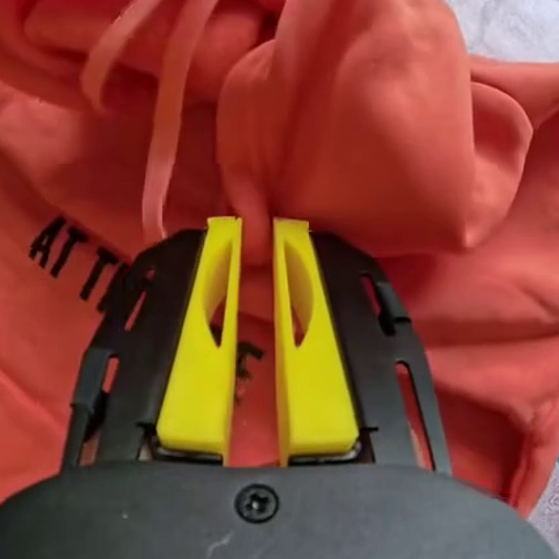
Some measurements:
Camera distance of pixel 515,261 (m)? 0.176
Tell me the distance from the camera to pixel 56,320. (Unit: m) 0.199
Please report the distance between the lens and pixel 37,373. (Unit: m) 0.195
Pixel 67,140 vs pixel 180,380: how much deeper into the scene is the first (m)? 0.126
How far away from the viewer does pixel 96,132 sit (m)? 0.194
Under 0.1 metres from the camera, pixel 183,361? Write 1 for yes and 0 for no. 1
Work out how far pixel 180,380 is from pixel 37,373. (Unit: m) 0.183
